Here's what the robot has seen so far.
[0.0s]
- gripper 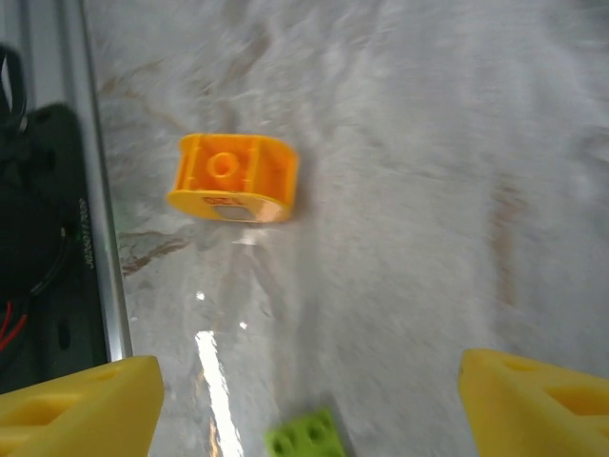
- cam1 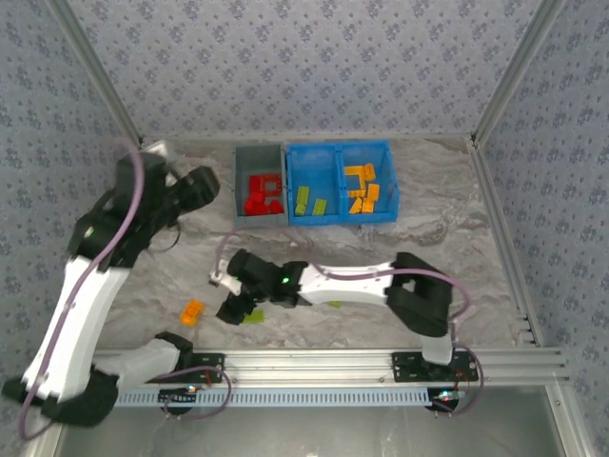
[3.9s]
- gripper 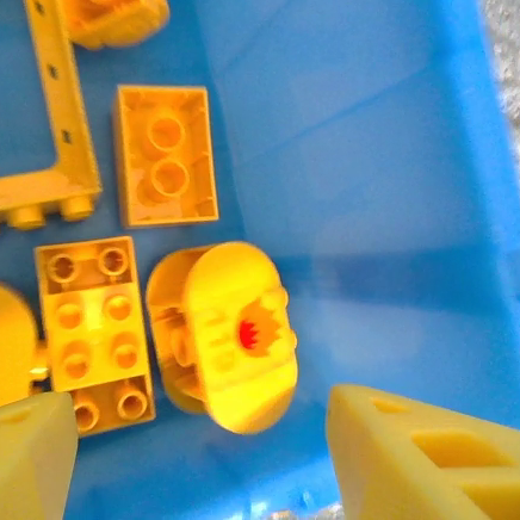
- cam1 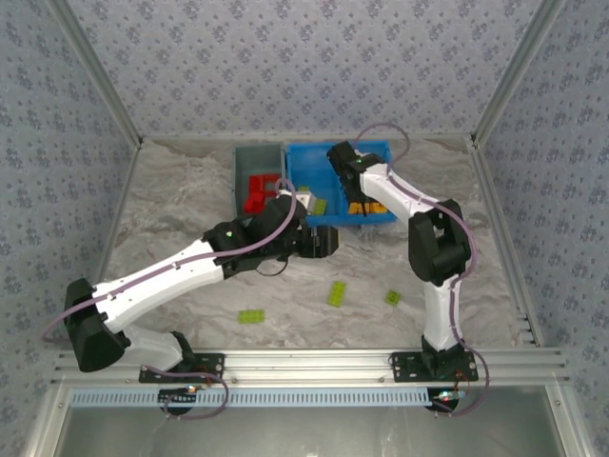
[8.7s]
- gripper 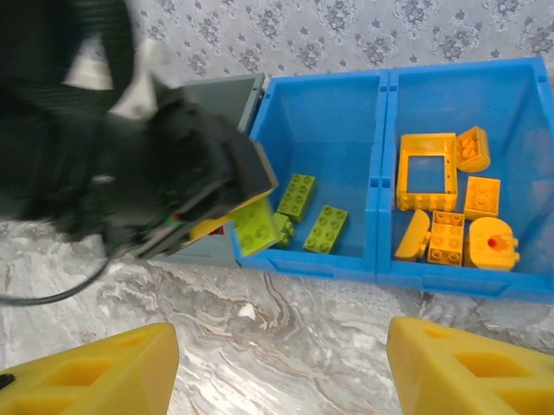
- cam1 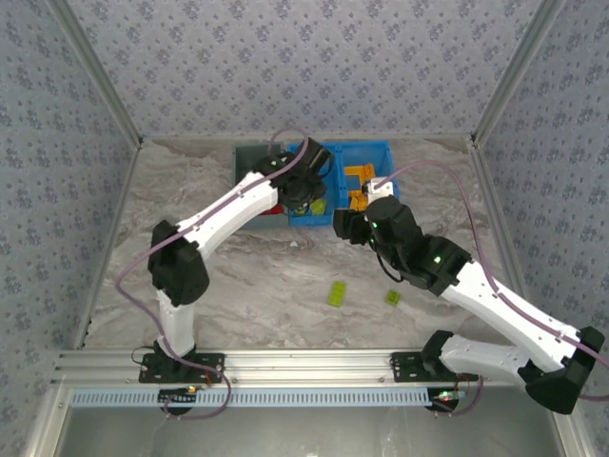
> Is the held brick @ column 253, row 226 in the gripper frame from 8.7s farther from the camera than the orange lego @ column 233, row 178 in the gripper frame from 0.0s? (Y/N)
Y
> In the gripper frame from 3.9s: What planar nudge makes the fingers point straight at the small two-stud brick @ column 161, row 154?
0.013 m to the left / 0.028 m up
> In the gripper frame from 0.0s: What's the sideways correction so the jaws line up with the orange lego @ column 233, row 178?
0.035 m to the left
